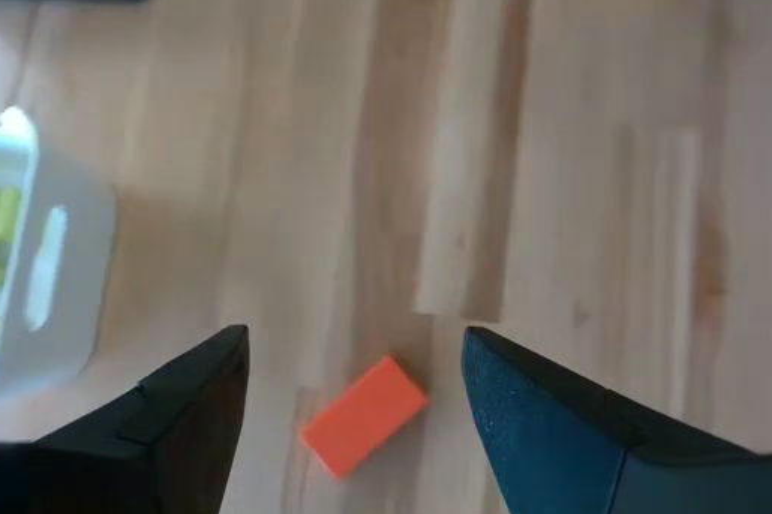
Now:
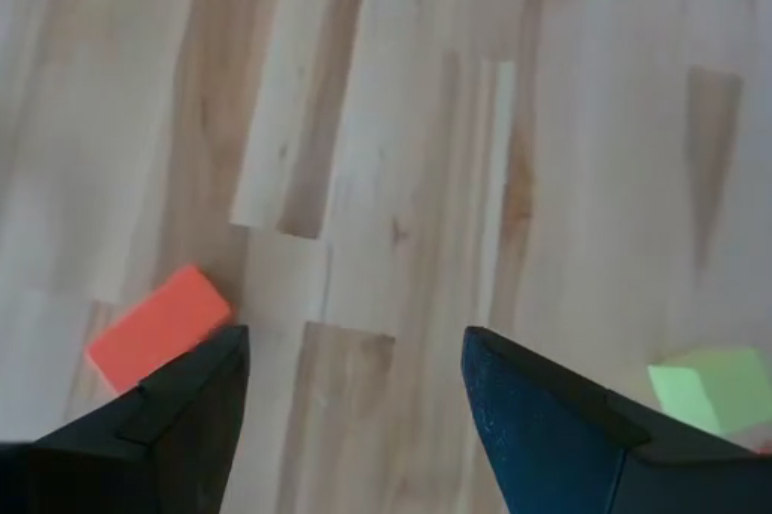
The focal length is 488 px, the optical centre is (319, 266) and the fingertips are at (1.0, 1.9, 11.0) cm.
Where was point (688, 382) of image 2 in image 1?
out of view
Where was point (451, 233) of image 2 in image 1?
[637, 312]
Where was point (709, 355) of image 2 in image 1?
out of view
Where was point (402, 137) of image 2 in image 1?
[577, 217]
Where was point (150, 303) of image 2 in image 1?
[355, 391]
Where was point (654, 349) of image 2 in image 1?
out of view
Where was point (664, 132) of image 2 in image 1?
out of view
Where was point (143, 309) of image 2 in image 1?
[349, 396]
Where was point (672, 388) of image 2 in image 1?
out of view
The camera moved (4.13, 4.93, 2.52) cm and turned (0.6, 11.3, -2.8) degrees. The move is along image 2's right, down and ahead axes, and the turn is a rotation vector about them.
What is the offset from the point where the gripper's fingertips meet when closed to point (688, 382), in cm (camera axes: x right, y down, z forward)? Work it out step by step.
Same point in image 1: out of view, so can't triangulate
Depth by eye ≈ 21.3 cm
Right of the camera ≈ 16.4 cm
Down from the camera ≈ 5.1 cm
From the fingertips = (right, down, depth) - fingertips = (16.4, 5.1, 21.3) - (1.0, 1.9, 11.0) = (15.4, 3.2, 10.3) cm
Is that point where the fingertips would close? no
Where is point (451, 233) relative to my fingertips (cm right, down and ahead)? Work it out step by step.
Same point in image 1: (637, 312)
Lens distortion: small
Without the rotation = (637, 312) rotated by (-0.6, -11.3, 2.8) degrees = (512, 324)
Parallax in y = 324 - 233 = 91 px
Pixels from centre = 324 - 266 = 58 px
Depth = (focal length * move down - pixels from centre * move ahead) / parallax = (488 * 4.93 - 58 * 2.52) / 91 = (2405.84 - 146.16) / 91 = 2259.68 / 91 = 24.8 cm
Right of the camera = (x - centre x) * depth / focal length = (451 - 319) * 24.8 / 488 = 6.7 cm
Down from the camera = (y - centre y) * depth / focal length = (233 - 266) * 24.8 / 488 = -1.7 cm
From the fingertips = (right, down, depth) - fingertips = (6.7, -1.7, 24.8) - (1.0, 1.9, 11.0) = (5.7, -3.6, 13.8) cm
Is that point where the fingertips would close? no
